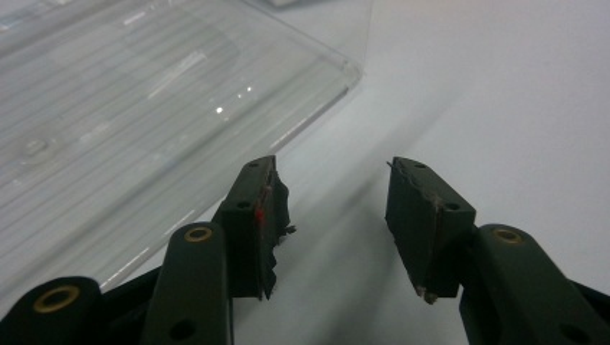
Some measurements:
Measured from the camera, pixel (x=281, y=19) sits behind pixel (x=111, y=282) by 72 mm.
The photo places pixel (x=354, y=197) at a depth of 113 mm.
Between pixel (x=25, y=38) and pixel (x=581, y=58), the more distant from the lens is pixel (x=25, y=38).
In this photo, of pixel (x=184, y=131) and pixel (x=380, y=26), the one closer to the camera is pixel (x=184, y=131).
Pixel (x=184, y=131) and pixel (x=111, y=282) are 64 mm apart.
